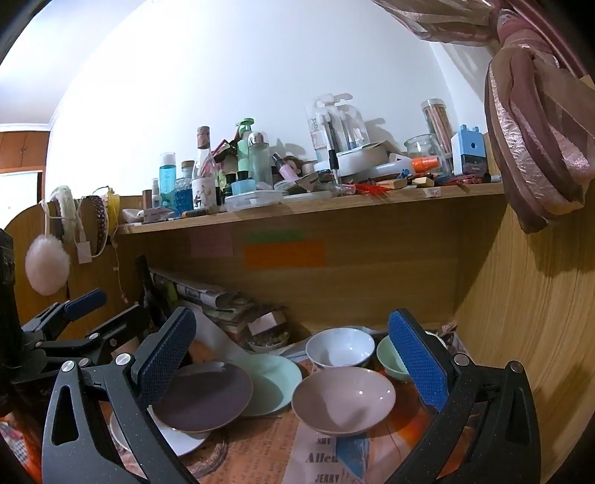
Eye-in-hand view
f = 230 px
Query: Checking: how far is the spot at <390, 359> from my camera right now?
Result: That's 40.3 cm.
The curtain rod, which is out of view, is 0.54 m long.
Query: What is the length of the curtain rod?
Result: The curtain rod is 0.54 m long.
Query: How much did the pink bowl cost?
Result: Can't tell from the photo
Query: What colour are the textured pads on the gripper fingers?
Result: Blue
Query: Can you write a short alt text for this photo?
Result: Black gripper arms with padded tips reach towards bowls and plates on a printed surface, below a wooden shelf crowded with bottles and other items.
